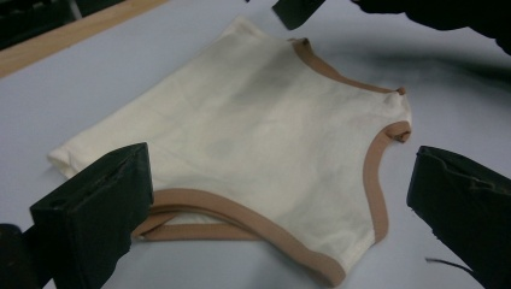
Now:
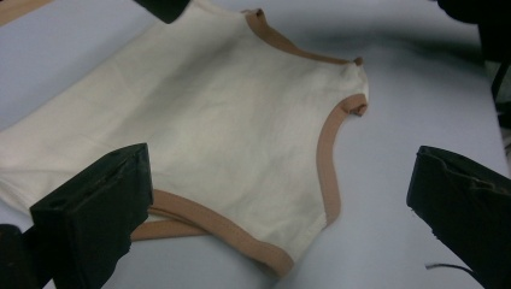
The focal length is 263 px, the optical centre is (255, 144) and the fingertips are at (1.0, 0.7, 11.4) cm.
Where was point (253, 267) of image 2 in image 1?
[306, 276]
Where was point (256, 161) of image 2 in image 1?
[306, 176]
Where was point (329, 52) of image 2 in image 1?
[372, 80]
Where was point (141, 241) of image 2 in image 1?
[198, 241]
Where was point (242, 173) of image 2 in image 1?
[293, 186]
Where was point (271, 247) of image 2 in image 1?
[324, 257]
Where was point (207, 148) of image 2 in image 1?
[261, 161]
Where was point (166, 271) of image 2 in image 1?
[223, 271]
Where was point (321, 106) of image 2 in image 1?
[366, 130]
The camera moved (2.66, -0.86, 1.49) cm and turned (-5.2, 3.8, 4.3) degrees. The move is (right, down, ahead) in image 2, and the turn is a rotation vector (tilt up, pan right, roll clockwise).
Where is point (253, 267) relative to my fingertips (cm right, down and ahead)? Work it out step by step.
Match in image 1: (306, 276)
Lens distortion: small
Corrected for the turn = (306, 276) rotated by (5.2, -3.8, -4.3) degrees = (295, 243)
Parallax in x = 295 - 253 = 42 px
Pixels from centre = 295 - 255 = 40 px
Depth = (focal length · move right - pixels from centre · move ahead) / parallax = (263 · 2.66 - 40 · 1.49) / 42 = (699.58 - 59.6) / 42 = 639.98 / 42 = 15.2 cm
Right of the camera = (x - centre x) · depth / focal length = (253 - 255) · 15.2 / 263 = -0.1 cm
Down from the camera = (y - centre y) · depth / focal length = (267 - 144) · 15.2 / 263 = 7.1 cm
Offset = (right, down, depth) - fingertips = (-0.1, 7.1, 15.2) - (1.0, 0.7, 11.4) = (-1.1, 6.4, 3.8) cm
If I closed now, would that point be between the fingertips? no
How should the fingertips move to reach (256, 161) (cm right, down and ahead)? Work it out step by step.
Match in image 1: (306, 176)
Lens distortion: small
Corrected for the turn = (306, 176) rotated by (5.2, -3.8, -4.3) degrees = (289, 149)
Parallax in x = 289 - 256 = 33 px
Pixels from centre = 289 - 255 = 34 px
Depth = (focal length · move right - pixels from centre · move ahead) / parallax = (263 · 2.66 - 34 · 1.49) / 33 = (699.58 - 50.66) / 33 = 648.92 / 33 = 19.7 cm
Right of the camera = (x - centre x) · depth / focal length = (256 - 255) · 19.7 / 263 = 0.1 cm
Down from the camera = (y - centre y) · depth / focal length = (161 - 144) · 19.7 / 263 = 1.3 cm
Offset = (right, down, depth) - fingertips = (0.1, 1.3, 19.7) - (1.0, 0.7, 11.4) = (-0.9, 0.6, 8.3) cm
If I closed now, would that point be between the fingertips? no
